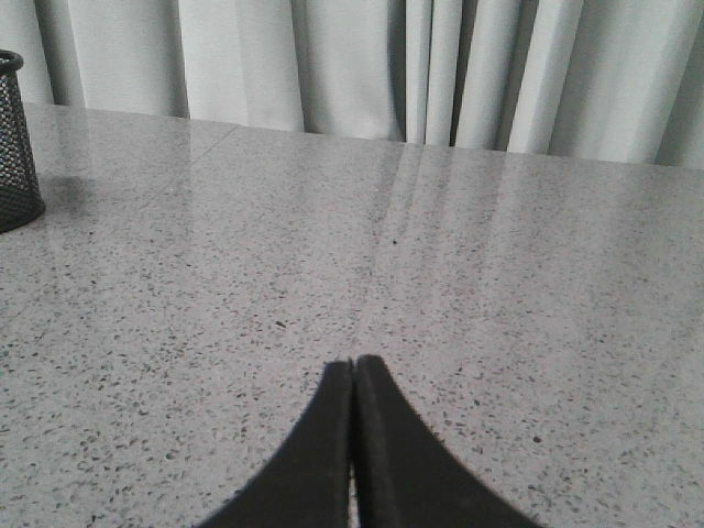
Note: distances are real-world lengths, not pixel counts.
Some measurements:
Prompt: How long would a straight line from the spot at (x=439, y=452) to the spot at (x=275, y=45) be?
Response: approx 56.2 centimetres

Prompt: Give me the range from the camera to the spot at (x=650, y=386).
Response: Maybe 25.1 centimetres.

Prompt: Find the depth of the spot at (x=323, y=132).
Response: Close to 64.4 centimetres.

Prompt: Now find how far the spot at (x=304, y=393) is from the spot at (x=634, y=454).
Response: Approximately 13.3 centimetres.

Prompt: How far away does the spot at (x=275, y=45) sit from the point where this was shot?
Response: Close to 57.3 centimetres.

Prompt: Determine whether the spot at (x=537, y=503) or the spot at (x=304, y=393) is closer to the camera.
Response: The spot at (x=537, y=503) is closer to the camera.

